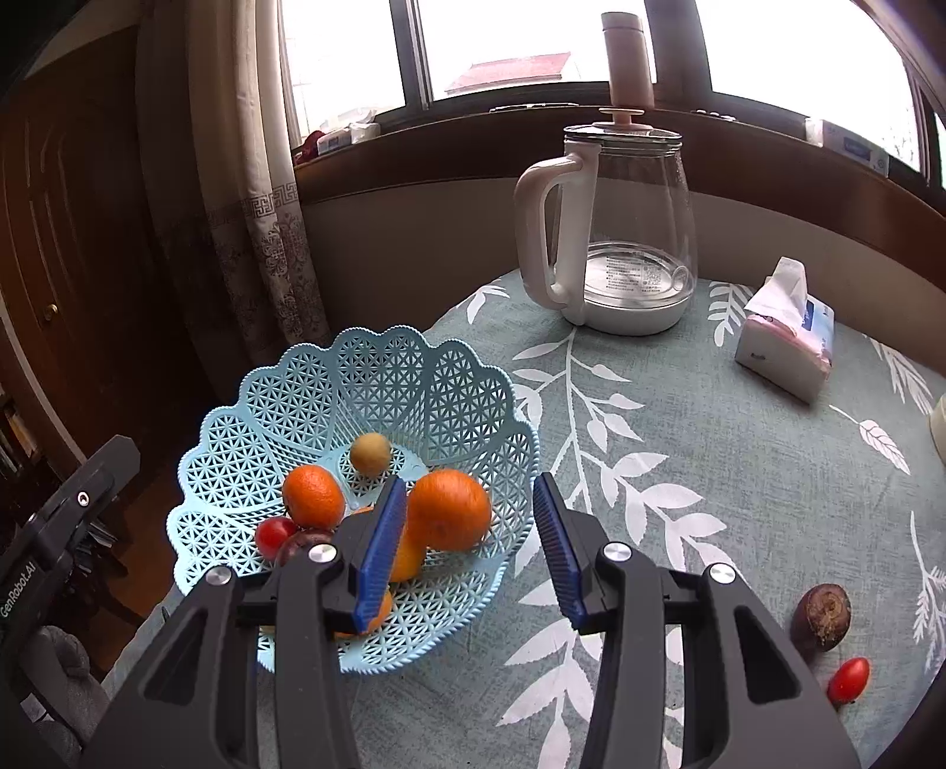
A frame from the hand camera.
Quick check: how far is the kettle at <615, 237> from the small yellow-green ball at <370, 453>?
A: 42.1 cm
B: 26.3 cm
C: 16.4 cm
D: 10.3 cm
B
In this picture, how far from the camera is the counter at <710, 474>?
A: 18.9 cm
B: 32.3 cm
A
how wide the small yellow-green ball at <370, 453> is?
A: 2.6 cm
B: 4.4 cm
A
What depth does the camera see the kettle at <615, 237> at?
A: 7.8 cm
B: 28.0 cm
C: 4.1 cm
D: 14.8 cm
B
